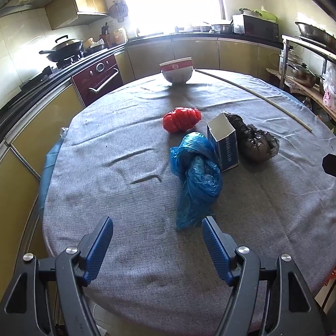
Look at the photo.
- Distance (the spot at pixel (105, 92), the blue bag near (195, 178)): 91.1 centimeters
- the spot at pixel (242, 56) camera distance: 114.3 centimeters
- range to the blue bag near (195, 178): 19.6 centimeters
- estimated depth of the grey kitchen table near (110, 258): 18.4 centimeters
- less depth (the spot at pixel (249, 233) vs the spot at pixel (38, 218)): the spot at pixel (249, 233)
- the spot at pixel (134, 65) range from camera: 131.9 centimeters
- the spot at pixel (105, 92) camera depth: 84.7 centimeters
